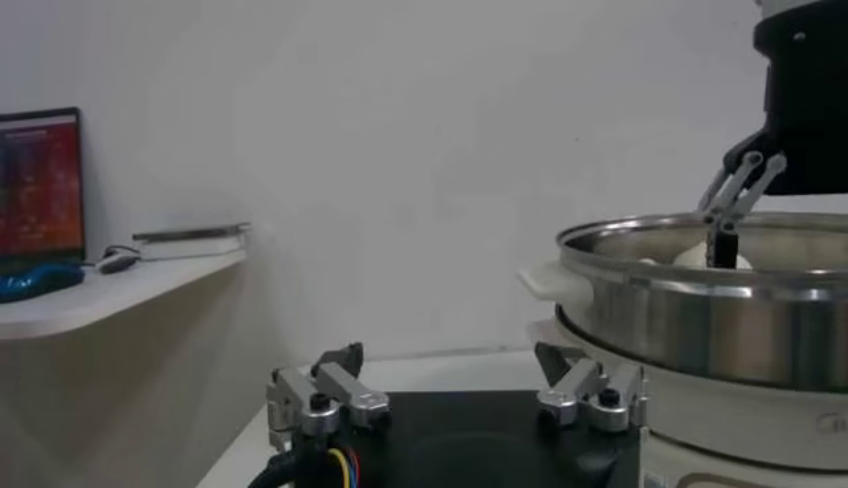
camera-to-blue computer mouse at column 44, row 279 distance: 49.0 cm
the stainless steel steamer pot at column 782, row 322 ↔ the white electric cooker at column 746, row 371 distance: 3.7 cm
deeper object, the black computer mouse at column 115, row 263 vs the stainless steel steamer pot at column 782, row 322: the black computer mouse
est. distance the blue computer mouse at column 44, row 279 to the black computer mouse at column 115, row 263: 11.6 cm
